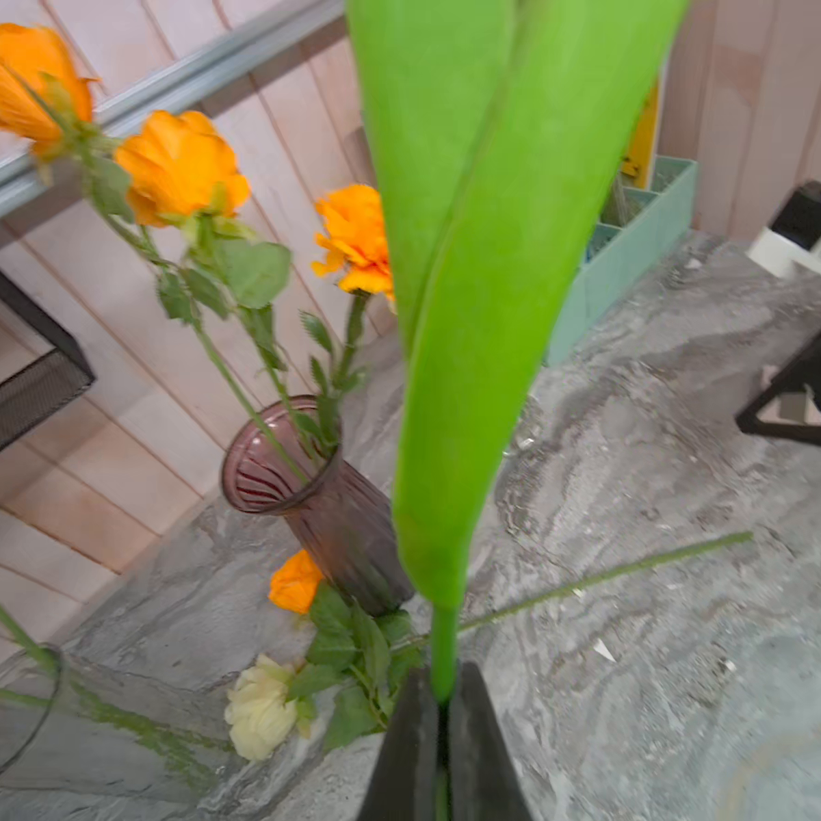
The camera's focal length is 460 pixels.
(1) What's the depth to the cream bloom at 258,713? Tell me briefly.
Solution: The camera is 0.395 m from the cream bloom at 258,713.
(2) would the cream bloom at 258,713 be more than 0.1 m across
Solution: no
(3) Looking at the picture, what's the actual width of the orange rose at 176,158? Tell me briefly.
Solution: About 0.067 m.
(4) Guess how far the orange rose at 176,158 is from the lens. Tell me briefly.
Solution: Somewhere near 0.293 m.
